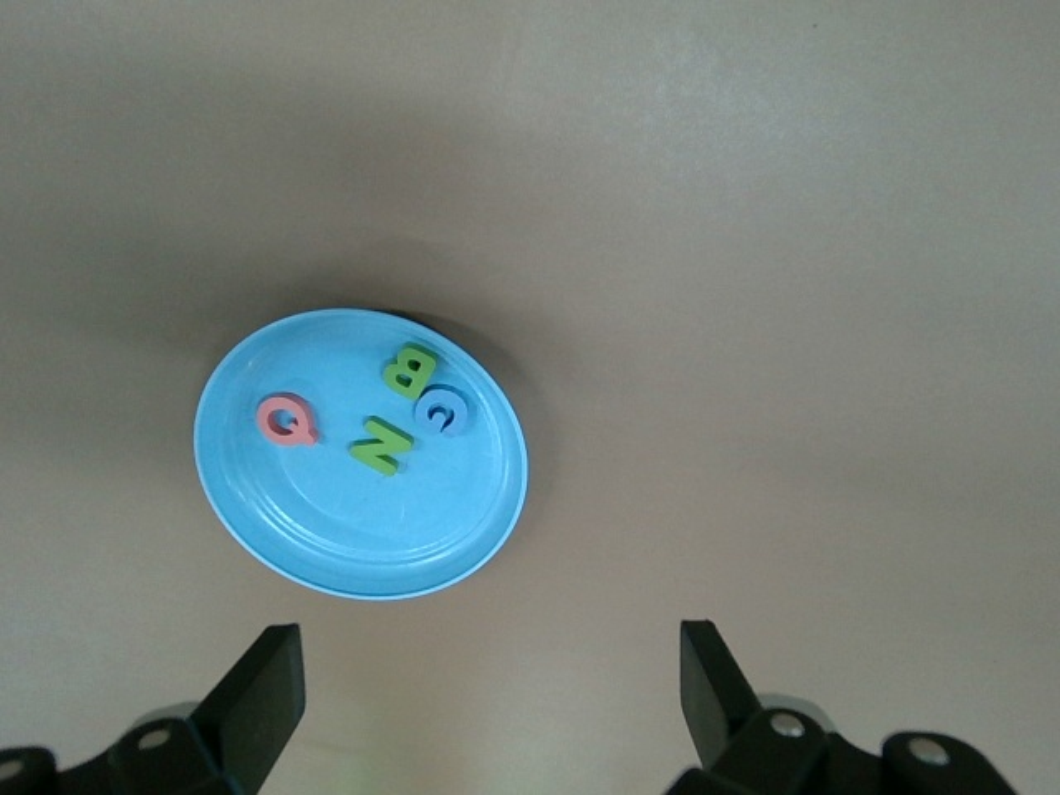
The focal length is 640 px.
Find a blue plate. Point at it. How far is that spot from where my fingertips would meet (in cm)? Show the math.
Where the fingertips would meet: pixel (491, 633), depth ≈ 16.4 cm
Blue plate: pixel (361, 448), depth ≈ 39.0 cm
Ahead = object depth − fingertip depth = 39.0 − 16.4 = 22.6 cm
Right of the fingertips ≈ -9.4 cm
Down from the fingertips ≈ -3.1 cm
Total distance = √(ahead² + right² + down²) = √(22.6² + (-9.4)² + (-3.1)²) = 24.7 cm
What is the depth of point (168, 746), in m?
0.10
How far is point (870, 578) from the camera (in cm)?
44.1
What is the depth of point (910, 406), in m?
0.39
